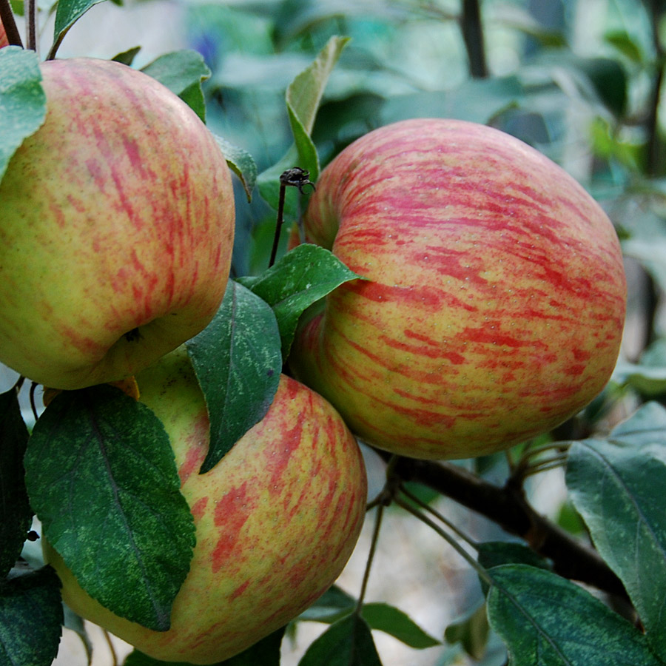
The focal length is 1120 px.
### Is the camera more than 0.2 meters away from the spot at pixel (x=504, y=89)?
Yes

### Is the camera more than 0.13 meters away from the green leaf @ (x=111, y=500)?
Yes

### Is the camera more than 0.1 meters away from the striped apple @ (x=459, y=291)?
Yes

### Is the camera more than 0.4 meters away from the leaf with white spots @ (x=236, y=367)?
No

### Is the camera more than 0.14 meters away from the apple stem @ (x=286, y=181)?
Yes

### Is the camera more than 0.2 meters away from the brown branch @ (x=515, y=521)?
Yes

